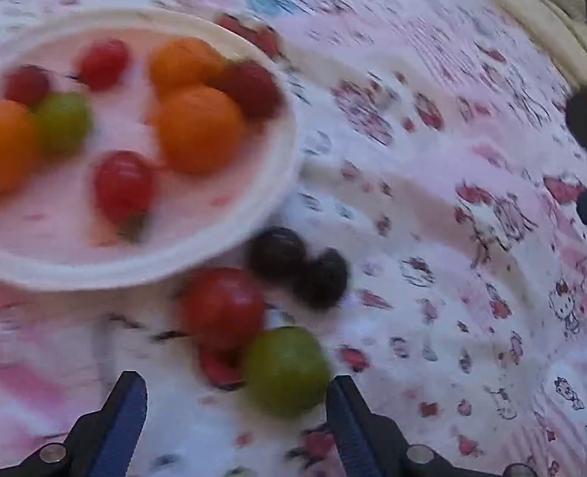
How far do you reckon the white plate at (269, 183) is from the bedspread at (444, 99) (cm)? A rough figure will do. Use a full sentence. Measured point to point, the white plate at (269, 183) and the bedspread at (444, 99) are 19 cm apart.
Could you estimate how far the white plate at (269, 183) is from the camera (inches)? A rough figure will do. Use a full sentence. The white plate at (269, 183) is at a depth of 6 in.
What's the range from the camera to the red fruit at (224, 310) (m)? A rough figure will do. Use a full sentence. Seen from the camera, the red fruit at (224, 310) lies at a depth of 0.13 m.
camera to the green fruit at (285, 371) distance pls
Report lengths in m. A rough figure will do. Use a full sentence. The camera sees the green fruit at (285, 371) at a depth of 0.12 m.
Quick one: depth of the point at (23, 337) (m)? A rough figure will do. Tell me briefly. The depth of the point at (23, 337) is 0.11 m.
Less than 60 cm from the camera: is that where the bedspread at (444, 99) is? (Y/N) Y
